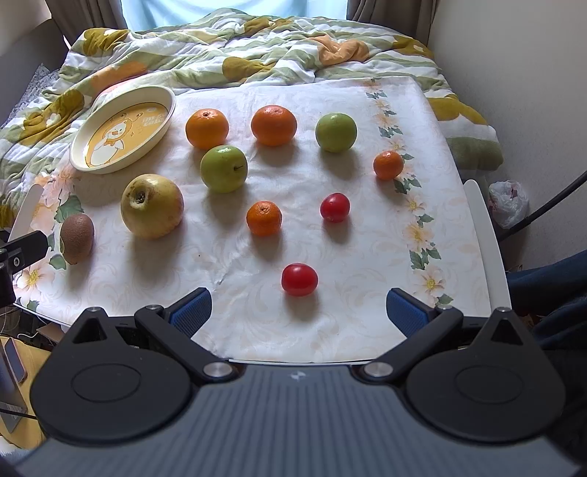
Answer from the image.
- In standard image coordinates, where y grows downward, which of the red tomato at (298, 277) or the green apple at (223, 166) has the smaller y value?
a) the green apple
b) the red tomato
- a)
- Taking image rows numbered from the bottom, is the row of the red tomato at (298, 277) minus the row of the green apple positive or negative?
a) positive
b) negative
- b)
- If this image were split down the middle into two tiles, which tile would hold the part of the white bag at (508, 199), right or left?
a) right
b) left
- a)
